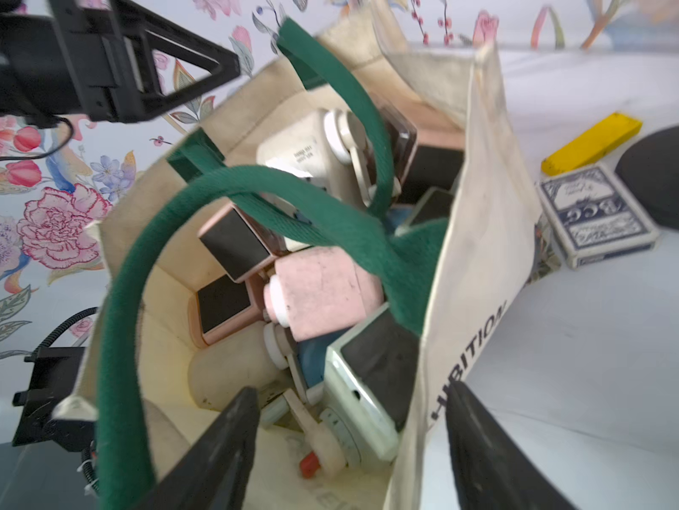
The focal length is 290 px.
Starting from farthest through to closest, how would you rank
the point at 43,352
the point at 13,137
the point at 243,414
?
the point at 13,137, the point at 43,352, the point at 243,414

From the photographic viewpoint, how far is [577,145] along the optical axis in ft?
0.950

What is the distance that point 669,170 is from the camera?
0.785ft

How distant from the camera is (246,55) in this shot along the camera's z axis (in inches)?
21.62

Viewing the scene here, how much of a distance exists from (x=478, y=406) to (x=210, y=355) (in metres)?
0.193

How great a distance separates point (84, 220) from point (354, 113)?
0.598 metres

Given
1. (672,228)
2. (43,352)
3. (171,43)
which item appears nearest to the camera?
(171,43)

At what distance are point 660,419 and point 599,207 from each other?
15.6 centimetres

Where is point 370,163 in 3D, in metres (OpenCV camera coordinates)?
(0.021, -0.057, 0.187)

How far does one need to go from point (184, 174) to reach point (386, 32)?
17.2 cm

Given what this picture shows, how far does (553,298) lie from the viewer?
0.252 meters

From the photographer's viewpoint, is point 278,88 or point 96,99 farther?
point 278,88

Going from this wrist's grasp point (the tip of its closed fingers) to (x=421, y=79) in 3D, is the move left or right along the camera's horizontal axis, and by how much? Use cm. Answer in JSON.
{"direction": "right", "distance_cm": 4.0}

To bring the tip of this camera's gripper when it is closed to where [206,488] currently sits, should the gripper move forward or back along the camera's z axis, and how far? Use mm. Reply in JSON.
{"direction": "back", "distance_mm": 25}

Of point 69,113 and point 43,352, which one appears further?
point 43,352

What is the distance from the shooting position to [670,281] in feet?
0.719

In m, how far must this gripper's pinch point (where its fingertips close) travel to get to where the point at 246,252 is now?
0.152

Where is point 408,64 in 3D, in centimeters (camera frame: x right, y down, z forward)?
(3.4, -8.8, 13.7)

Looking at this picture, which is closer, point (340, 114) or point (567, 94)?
point (340, 114)

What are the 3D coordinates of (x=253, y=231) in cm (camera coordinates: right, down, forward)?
(-6.3, -1.6, 21.2)

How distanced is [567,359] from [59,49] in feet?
1.351

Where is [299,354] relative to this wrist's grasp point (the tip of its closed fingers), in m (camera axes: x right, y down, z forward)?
(-0.032, 0.020, 0.115)

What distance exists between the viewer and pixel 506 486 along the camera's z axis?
64 millimetres

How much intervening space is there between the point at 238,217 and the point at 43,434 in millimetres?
332

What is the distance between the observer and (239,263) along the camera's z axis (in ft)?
0.740

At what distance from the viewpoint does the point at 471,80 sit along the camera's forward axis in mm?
98

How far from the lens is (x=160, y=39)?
181 millimetres
